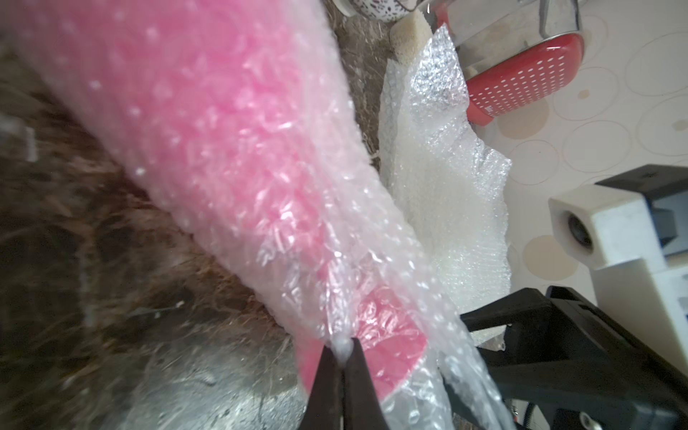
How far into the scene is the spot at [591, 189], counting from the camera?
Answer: 12.5 centimeters.
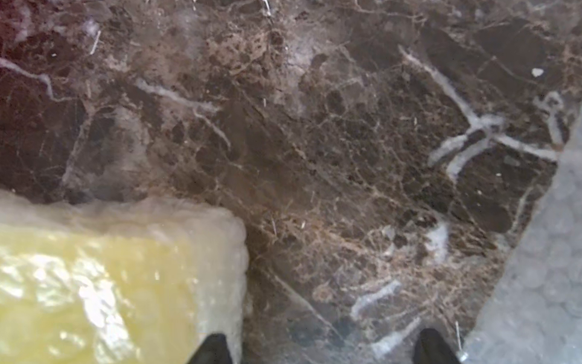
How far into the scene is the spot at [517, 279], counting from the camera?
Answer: 16.0 centimeters.
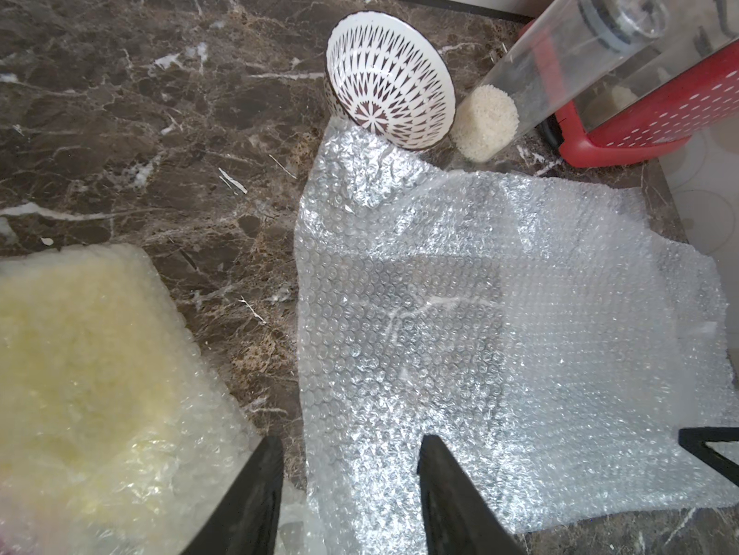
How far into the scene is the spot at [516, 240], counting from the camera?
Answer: 33.7 centimeters.
